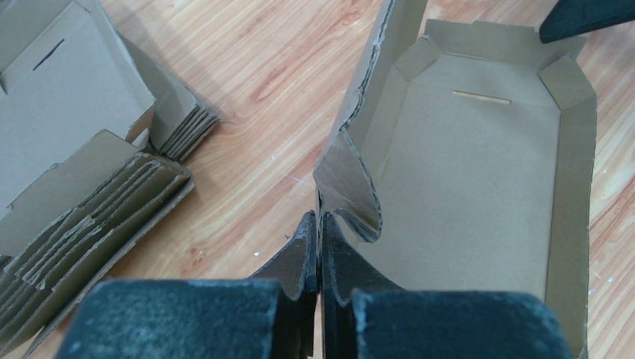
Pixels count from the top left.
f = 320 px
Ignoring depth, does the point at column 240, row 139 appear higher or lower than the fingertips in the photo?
higher
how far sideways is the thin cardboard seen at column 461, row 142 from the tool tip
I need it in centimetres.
right by 11.8 centimetres
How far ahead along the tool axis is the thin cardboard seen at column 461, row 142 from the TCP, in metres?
around 0.118 metres
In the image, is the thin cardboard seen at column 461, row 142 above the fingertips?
yes
